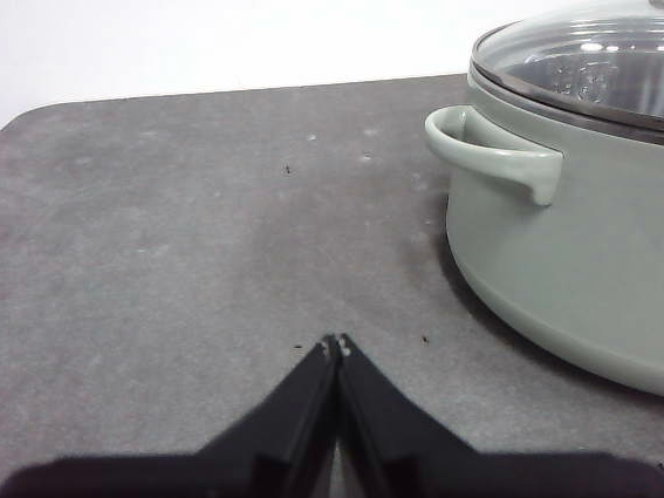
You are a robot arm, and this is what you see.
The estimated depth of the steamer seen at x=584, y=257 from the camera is 23 centimetres.
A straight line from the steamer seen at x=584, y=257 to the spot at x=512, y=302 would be 5 centimetres long.
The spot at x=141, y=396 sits 28 centimetres from the camera.
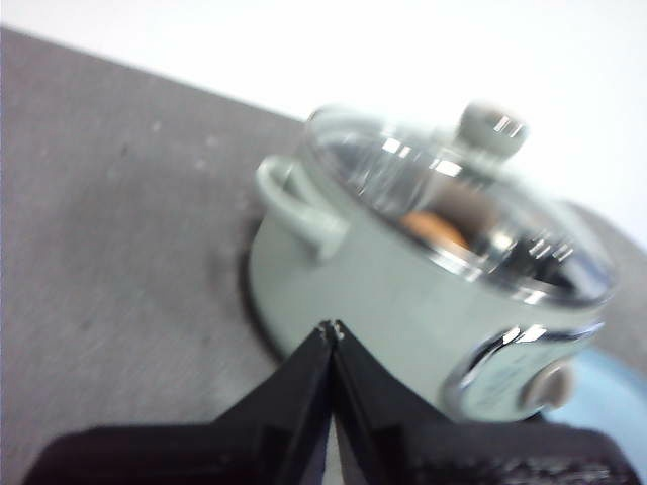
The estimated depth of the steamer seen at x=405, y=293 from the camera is 24 centimetres.
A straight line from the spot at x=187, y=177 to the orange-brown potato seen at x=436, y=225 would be 28 centimetres long.
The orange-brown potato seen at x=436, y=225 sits 35 centimetres from the camera.
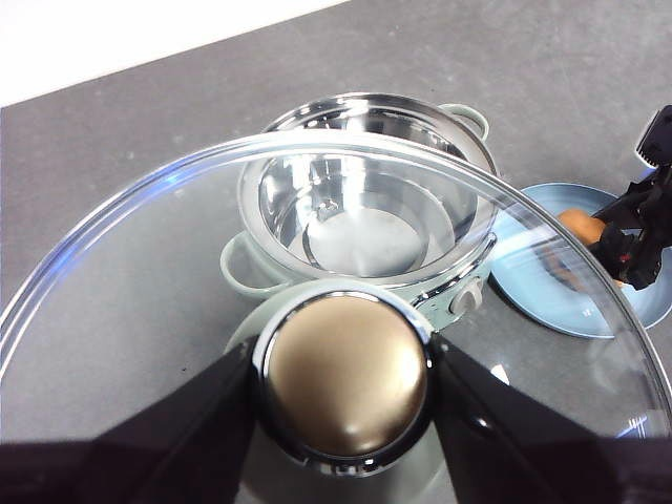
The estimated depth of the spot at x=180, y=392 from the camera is 10 centimetres.
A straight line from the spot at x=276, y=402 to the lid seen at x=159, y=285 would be 47 centimetres long.
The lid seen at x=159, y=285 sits 53 centimetres from the camera.
